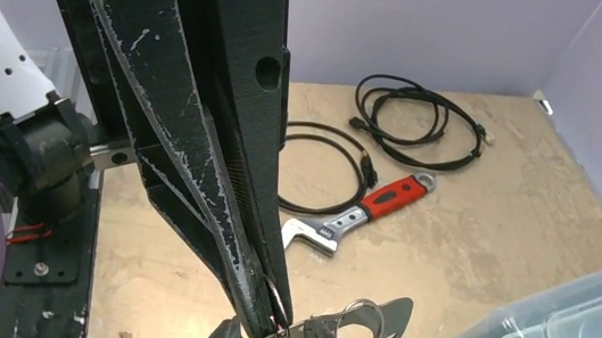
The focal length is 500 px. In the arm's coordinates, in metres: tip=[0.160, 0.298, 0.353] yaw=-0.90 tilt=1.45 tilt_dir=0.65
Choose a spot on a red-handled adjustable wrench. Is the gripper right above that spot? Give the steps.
Red-handled adjustable wrench: at (322, 231)
Spot straight below the gripper: (269, 321)
Gap right in the picture ≈ 0.113 m
Gap up in the picture ≈ 0.279 m
Picture right, in the arm's axes = (cos(yaw), sin(yaw)) = (cos(-0.90), sin(-0.90)) = (0.622, -0.783)
Picture up, in the arm's axes = (-sin(yaw), cos(yaw)) = (0.783, 0.622)
Move = gap right × picture right + gap up × picture up = 0.113 × (0.622, -0.783) + 0.279 × (0.783, 0.622) = (0.289, 0.085) m
New position = tip + move = (0.160, 0.298) + (0.289, 0.085) = (0.449, 0.383) m
Distance to move = √(0.289² + 0.085²) = 0.301 m
Lined up (within 0.02 m)? 0.301 ≥ 0.02, so no
